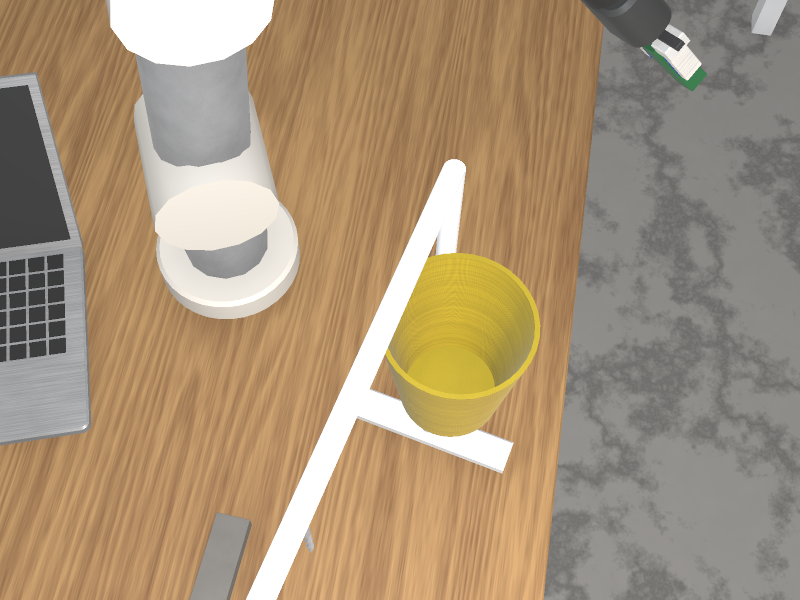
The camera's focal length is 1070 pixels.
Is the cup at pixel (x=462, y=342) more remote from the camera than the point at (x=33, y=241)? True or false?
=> False
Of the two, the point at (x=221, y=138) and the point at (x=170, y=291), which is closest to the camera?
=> The point at (x=221, y=138)
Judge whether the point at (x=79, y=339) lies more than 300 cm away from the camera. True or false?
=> False
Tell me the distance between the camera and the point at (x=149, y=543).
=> 97.2 cm
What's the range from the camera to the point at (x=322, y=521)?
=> 98.3 cm
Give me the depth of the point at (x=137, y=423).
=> 102.3 cm
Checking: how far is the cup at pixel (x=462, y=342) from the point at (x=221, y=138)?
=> 29.1 cm
